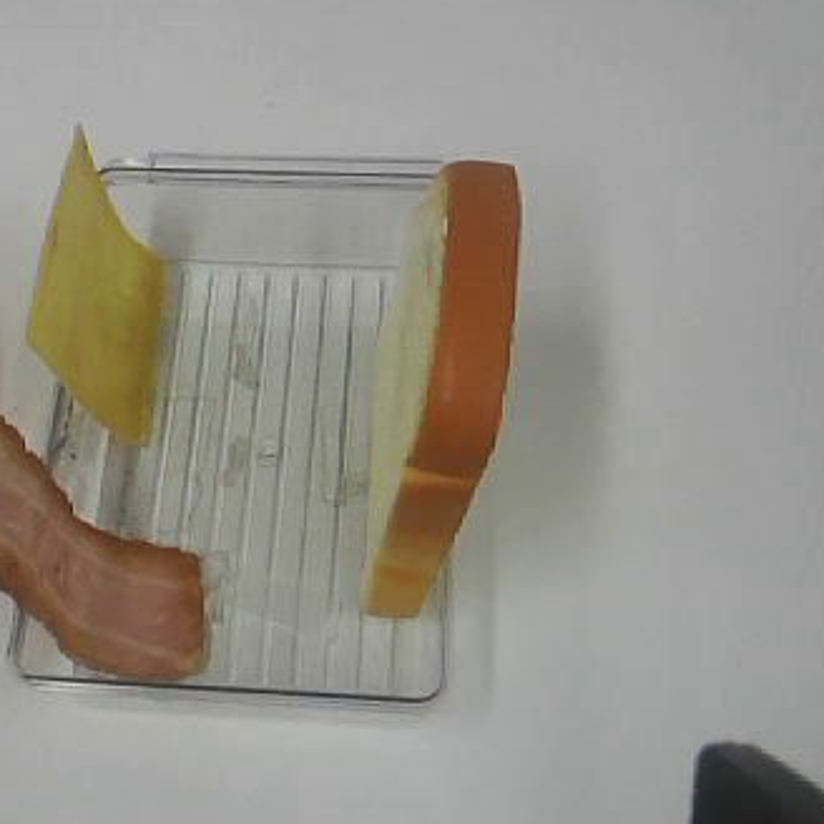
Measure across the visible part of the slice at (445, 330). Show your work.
Real size: about 14.0 cm
Opposite edges: (417, 611), (462, 161)
Size in pixels = sqrt((462 - 417)^2 + (611 - 161)^2) = 452 px
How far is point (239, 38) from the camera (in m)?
0.526
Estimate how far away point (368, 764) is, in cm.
40.8
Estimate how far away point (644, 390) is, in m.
0.452
